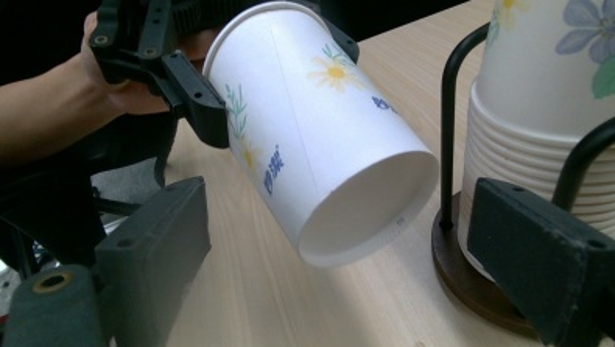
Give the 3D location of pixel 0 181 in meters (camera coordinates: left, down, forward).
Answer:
(0.334, 0.009, 0.366)

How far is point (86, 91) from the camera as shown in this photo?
0.908 feet

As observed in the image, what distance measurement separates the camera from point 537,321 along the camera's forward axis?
0.070 metres

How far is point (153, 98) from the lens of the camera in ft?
0.746

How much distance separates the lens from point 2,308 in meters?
1.166

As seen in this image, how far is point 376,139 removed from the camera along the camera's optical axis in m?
0.095

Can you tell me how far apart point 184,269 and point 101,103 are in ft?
0.865

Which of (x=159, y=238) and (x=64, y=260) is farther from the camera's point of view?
(x=64, y=260)

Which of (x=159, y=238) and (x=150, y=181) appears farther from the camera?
(x=150, y=181)

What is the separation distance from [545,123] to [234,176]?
266mm

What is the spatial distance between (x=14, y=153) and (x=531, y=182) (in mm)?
439

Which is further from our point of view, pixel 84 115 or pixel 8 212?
pixel 8 212

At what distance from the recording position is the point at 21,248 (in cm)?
110.7

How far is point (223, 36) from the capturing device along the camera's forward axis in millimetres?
126

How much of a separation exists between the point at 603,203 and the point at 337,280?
0.145 meters

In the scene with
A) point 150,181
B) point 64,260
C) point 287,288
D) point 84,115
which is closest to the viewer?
point 287,288

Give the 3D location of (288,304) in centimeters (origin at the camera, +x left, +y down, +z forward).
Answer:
(1.2, 8.4, 21.8)

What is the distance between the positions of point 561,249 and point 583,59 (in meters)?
0.073

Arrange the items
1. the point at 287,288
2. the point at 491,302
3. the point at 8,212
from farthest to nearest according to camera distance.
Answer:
the point at 8,212 → the point at 287,288 → the point at 491,302

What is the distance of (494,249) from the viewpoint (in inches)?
3.29

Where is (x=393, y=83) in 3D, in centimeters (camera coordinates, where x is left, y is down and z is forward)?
(-9.8, -10.4, 38.8)

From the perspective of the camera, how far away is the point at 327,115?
3.91 inches

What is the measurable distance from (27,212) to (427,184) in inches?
17.98
